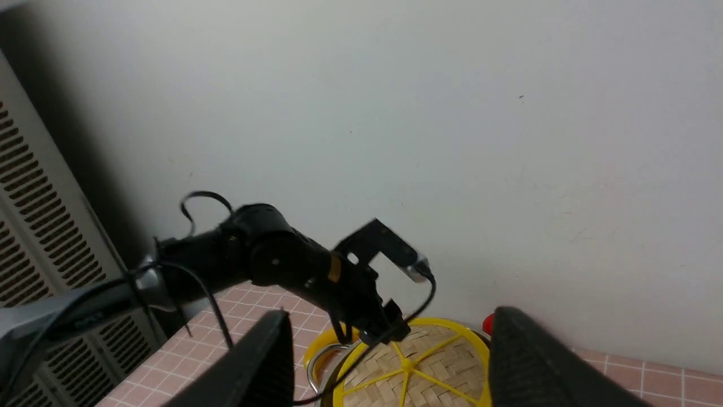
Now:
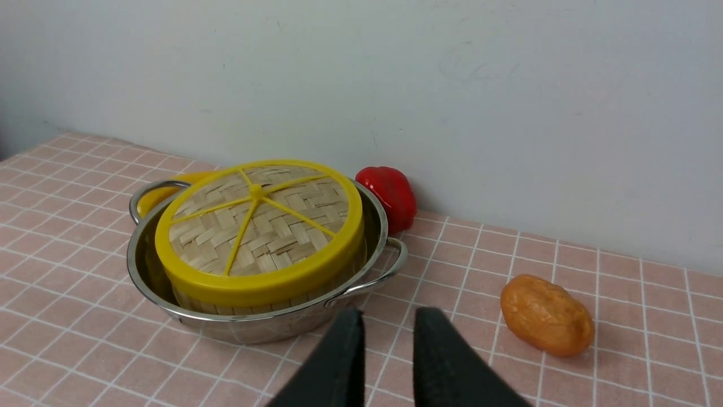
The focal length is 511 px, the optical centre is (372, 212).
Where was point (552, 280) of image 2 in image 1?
out of view
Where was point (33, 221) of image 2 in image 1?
hidden
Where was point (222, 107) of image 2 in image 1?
hidden
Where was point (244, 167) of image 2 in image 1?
hidden
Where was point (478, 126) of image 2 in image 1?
[588, 277]
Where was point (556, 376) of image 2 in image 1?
out of view
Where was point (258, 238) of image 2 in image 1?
out of view
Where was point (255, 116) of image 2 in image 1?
[388, 271]
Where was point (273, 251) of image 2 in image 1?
out of view
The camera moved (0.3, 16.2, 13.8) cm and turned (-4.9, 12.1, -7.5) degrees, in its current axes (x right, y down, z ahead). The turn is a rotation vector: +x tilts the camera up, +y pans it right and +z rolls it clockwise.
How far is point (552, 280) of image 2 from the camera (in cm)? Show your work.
Same point in image 1: out of view, so can't triangulate
Estimated depth ≈ 60.2 cm
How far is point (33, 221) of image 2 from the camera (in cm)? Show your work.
Same point in image 1: hidden, so can't triangulate
Estimated depth ≈ 74.6 cm
